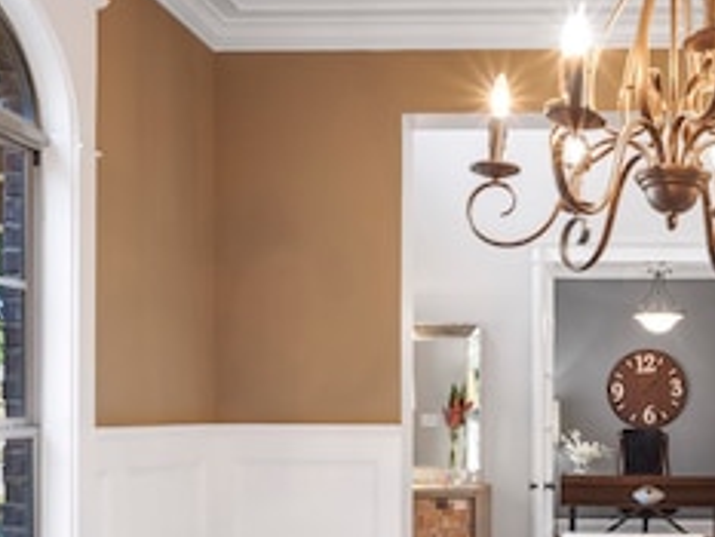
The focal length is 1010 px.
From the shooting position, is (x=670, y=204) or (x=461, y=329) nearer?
(x=670, y=204)

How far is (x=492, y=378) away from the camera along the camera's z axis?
6276 millimetres

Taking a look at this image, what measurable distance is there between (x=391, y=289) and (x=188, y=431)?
845 mm

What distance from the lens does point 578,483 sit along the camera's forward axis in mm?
6945

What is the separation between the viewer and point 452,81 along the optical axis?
3741 mm

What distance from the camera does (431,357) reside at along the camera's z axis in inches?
254

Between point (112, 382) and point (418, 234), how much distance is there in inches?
143

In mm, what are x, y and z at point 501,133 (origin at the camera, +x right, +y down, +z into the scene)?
(257, -234, 1782)

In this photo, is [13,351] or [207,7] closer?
[13,351]

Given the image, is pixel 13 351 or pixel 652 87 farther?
pixel 13 351

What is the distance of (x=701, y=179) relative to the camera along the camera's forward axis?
63.2 inches

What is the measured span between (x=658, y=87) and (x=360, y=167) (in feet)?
7.16

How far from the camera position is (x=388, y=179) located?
3.78 metres

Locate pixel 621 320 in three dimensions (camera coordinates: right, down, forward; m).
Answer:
(2.59, 0.50, 9.66)

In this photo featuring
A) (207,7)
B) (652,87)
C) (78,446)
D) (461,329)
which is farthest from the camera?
(461,329)

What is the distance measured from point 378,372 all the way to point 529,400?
274cm

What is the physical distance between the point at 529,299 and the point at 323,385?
112 inches

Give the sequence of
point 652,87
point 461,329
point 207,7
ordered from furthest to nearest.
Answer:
point 461,329 > point 207,7 > point 652,87

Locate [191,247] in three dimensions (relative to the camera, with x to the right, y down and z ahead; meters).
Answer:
(-0.54, -0.06, 3.74)

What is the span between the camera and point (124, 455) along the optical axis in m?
3.15

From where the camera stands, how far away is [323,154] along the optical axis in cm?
385

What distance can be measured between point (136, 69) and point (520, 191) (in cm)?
332

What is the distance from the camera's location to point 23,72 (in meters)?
3.03
